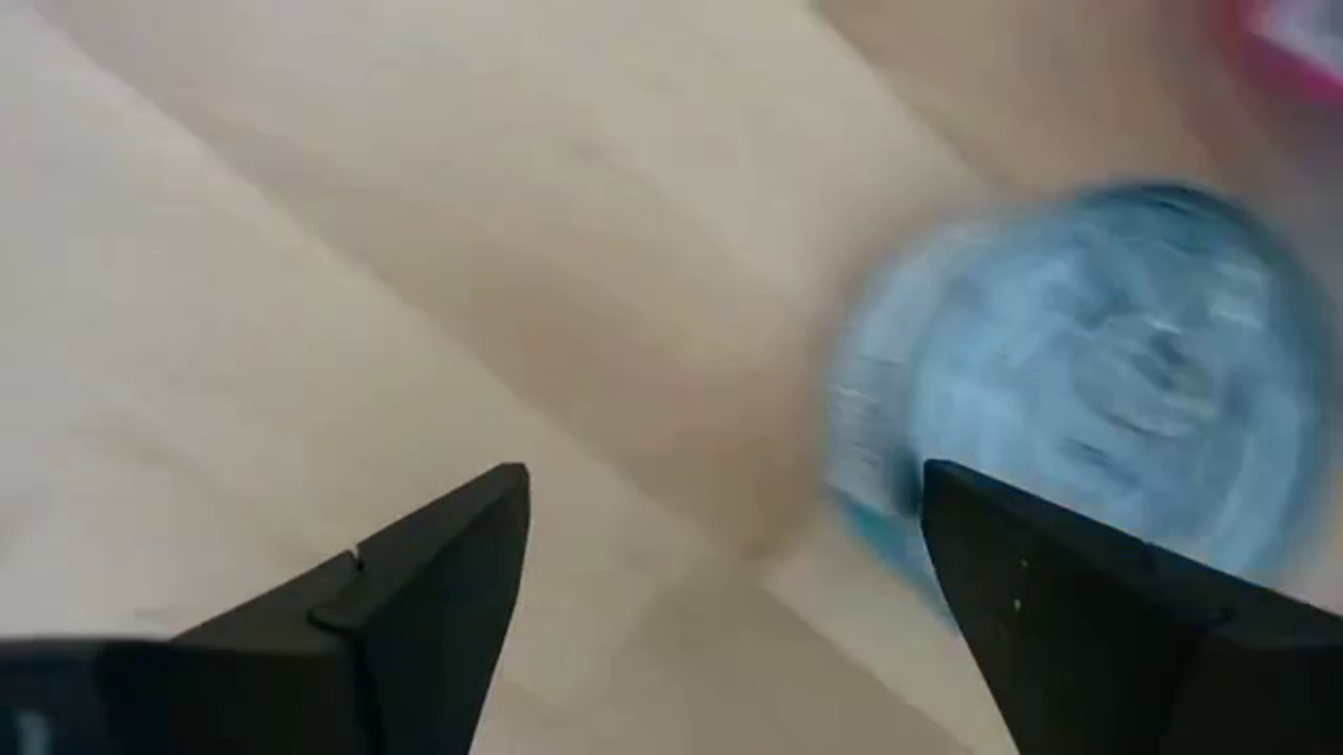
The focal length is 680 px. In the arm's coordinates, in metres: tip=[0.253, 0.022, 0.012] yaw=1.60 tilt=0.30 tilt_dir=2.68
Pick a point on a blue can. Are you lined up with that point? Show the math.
Blue can: at (1092, 410)
Going straight down, the gripper lands at: (703, 457)
Offset right in the image ≈ 0.077 m
Offset up in the image ≈ 0.010 m
Image right, in the arm's axes = (cos(yaw), sin(yaw)) = (cos(1.60), sin(1.60)) = (-0.029, 1.000)
Image up, in the arm's axes = (-sin(yaw), cos(yaw)) = (-1.000, -0.029)
Move = offset right * image right + offset up * image up = 0.077 * (-0.029, 1.000) + 0.010 * (-1.000, -0.029) = (-0.012, 0.077) m
Target = tip + move = (0.253, 0.022) + (-0.012, 0.077) = (0.241, 0.099) m
Distance to move = sqrt((-0.012)^2 + 0.077^2) = 0.078 m
Lined up (within 0.02 m)? 0.078 >= 0.02, so no
